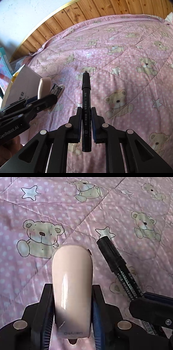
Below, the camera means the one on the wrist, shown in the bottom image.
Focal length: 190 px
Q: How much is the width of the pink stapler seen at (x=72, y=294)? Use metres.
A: It measures about 0.02 metres.
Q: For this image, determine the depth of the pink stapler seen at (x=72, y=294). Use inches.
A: 4 inches or so.
